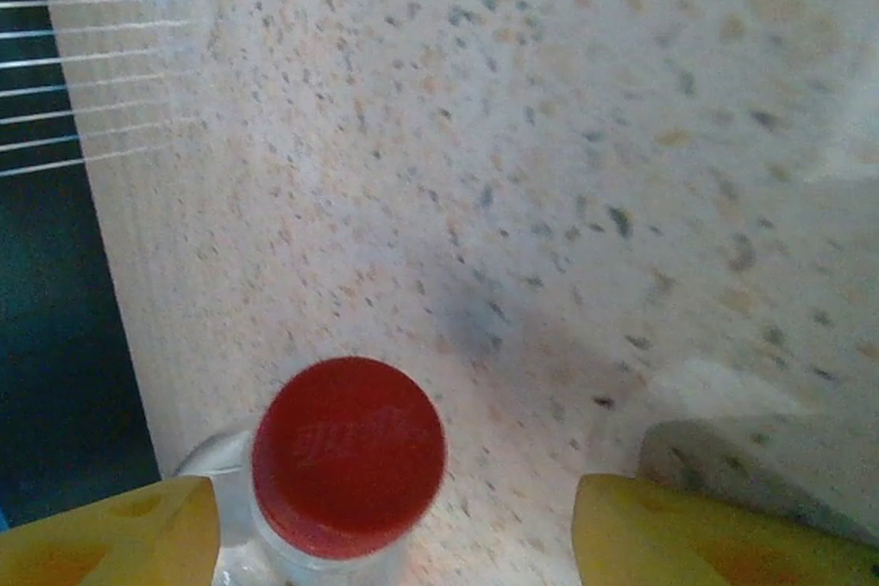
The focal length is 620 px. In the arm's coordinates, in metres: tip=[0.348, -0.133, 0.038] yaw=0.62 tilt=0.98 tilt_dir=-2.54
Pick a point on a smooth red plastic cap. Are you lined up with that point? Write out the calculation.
Smooth red plastic cap: at (348, 452)
Going straight down, the gripper lands at: (395, 506)
Gap right in the image: about -0.007 m
Gap up in the image: about 0.007 m
Image right, in the arm's axes = (cos(yaw), sin(yaw)) = (cos(0.62), sin(0.62)) = (0.814, 0.581)
Image up, in the arm's axes = (-sin(yaw), cos(yaw)) = (-0.581, 0.814)
Move = gap right * image right + gap up * image up = -0.007 * (0.814, 0.581) + 0.007 * (-0.581, 0.814) = (-0.010, 0.002) m
Goal = tip + move = (0.348, -0.133) + (-0.010, 0.002) = (0.338, -0.131) m
Length of the move = sqrt((-0.010)^2 + 0.002^2) = 0.010 m
Lined up (within 0.02 m)? 0.010 < 0.02, so yes
